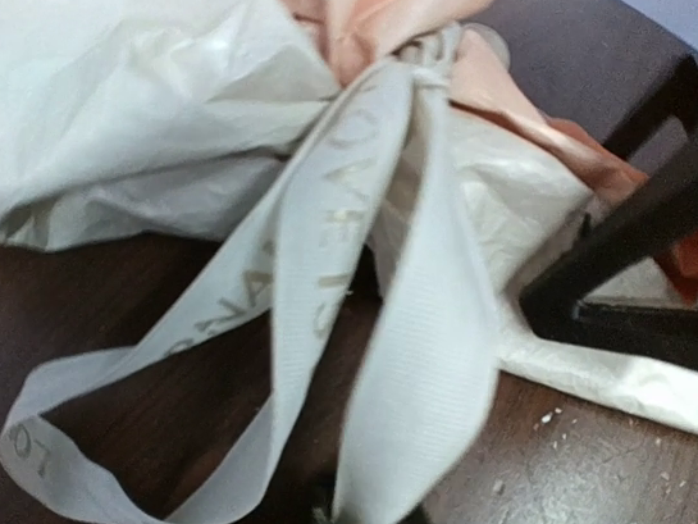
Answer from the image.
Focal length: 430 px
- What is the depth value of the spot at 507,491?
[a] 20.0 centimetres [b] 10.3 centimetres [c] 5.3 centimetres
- [b] 10.3 centimetres
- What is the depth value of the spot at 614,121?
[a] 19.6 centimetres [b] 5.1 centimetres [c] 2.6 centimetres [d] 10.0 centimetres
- [a] 19.6 centimetres
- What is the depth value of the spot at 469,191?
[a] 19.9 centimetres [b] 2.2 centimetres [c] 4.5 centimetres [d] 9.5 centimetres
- [d] 9.5 centimetres
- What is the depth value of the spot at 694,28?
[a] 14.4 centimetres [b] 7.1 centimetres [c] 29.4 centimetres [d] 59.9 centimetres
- [c] 29.4 centimetres
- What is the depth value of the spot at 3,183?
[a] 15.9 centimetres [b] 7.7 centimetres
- [b] 7.7 centimetres
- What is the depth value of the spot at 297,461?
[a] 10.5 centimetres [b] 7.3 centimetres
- [a] 10.5 centimetres
